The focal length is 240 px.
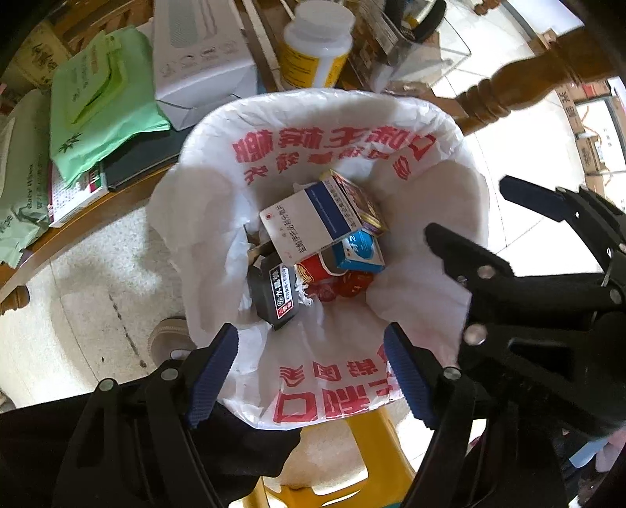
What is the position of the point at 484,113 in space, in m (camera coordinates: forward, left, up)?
(0.188, -0.209, 0.180)

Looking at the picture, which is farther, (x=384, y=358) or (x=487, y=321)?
(x=384, y=358)

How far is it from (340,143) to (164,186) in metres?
0.144

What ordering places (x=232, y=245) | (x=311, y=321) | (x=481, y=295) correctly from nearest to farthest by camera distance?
(x=481, y=295), (x=232, y=245), (x=311, y=321)

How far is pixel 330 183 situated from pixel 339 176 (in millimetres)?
30

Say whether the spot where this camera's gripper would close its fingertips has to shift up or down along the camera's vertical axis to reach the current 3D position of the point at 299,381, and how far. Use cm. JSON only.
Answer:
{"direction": "down", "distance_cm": 6.3}

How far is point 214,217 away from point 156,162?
0.241ft

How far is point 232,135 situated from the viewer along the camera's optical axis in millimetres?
141

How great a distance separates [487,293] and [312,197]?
0.185 meters

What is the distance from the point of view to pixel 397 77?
156 millimetres

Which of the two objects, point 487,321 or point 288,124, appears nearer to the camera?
point 487,321

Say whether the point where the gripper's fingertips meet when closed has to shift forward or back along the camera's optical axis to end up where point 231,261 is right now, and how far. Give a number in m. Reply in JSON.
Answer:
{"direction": "forward", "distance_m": 0.045}

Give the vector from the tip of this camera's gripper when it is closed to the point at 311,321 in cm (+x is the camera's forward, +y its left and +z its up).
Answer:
(14.2, -0.2, -3.3)

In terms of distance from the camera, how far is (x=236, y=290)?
0.579ft

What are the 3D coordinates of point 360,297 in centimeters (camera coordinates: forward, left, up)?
(30.5, -6.5, -4.5)

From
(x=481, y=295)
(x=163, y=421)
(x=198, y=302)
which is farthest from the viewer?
(x=198, y=302)

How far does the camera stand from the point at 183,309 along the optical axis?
1.102ft

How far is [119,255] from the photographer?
0.306 metres

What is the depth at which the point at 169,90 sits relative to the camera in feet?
0.315

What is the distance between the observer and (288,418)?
14.3 centimetres

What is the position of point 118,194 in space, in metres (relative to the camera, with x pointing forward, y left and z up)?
(0.150, 0.164, 0.059)

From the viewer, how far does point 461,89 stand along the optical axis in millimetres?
399

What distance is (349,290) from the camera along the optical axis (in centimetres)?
30.6

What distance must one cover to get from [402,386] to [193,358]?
8.5 centimetres

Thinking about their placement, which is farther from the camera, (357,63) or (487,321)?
(357,63)

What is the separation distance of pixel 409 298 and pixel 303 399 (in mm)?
145

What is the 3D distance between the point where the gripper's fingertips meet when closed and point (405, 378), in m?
0.062
